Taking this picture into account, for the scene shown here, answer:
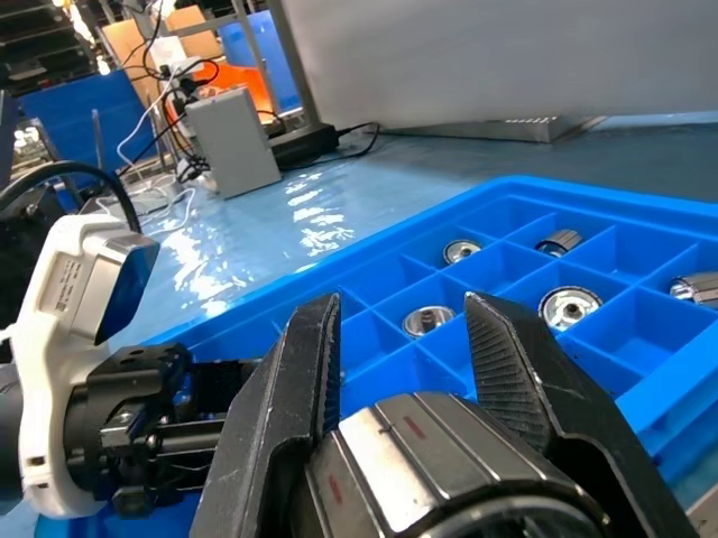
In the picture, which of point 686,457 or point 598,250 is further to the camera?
point 598,250

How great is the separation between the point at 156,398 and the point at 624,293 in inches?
8.98

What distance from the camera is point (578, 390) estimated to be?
0.068m

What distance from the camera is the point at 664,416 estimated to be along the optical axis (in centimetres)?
14.9

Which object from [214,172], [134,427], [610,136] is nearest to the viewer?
[134,427]

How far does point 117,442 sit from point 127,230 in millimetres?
86

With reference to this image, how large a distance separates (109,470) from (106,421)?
0.056 feet

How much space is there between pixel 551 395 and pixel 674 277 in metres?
0.222

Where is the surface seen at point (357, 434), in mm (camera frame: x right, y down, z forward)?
(1, 23, 62)

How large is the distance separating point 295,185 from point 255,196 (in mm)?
77

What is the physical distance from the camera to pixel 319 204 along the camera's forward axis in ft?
2.108

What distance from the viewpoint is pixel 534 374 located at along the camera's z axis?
7.1cm

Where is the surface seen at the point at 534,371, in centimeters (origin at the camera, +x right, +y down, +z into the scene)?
(2.9, 1.6, 7.1)

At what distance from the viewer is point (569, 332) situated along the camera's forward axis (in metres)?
0.216

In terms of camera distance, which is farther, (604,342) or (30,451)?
(604,342)

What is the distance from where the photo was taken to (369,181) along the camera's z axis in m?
0.681

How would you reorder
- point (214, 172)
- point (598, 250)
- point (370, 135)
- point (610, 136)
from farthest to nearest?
point (370, 135) > point (214, 172) > point (610, 136) > point (598, 250)

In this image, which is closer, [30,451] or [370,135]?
[30,451]

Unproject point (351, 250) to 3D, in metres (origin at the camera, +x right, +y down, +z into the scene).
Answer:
(-0.001, -0.016, 0.330)

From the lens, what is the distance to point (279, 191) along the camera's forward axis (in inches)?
31.01

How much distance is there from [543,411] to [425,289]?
0.232 metres

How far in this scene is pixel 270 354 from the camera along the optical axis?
79 millimetres

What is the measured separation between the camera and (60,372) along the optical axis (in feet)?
0.535
